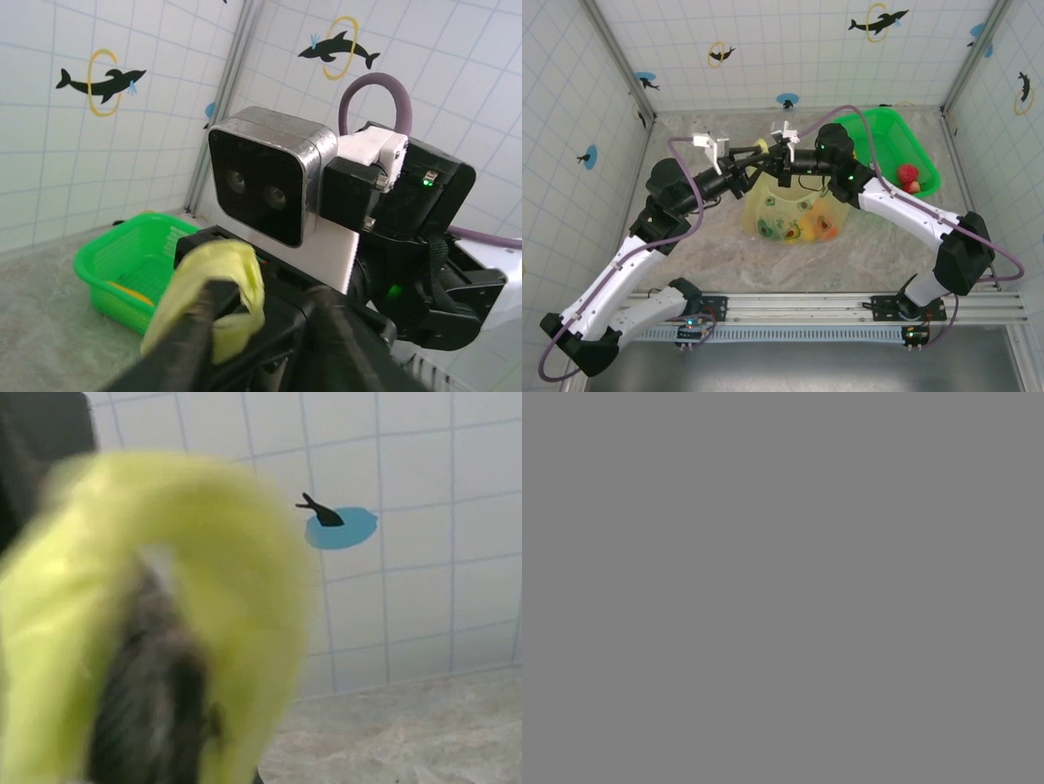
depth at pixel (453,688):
26.3 inches.
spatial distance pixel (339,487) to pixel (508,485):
7.7 inches.
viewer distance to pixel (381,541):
25.8 inches.
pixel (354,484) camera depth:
24.4 inches.
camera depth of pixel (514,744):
23.1 inches.
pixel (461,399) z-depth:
23.4 inches.
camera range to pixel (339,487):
24.4 inches.
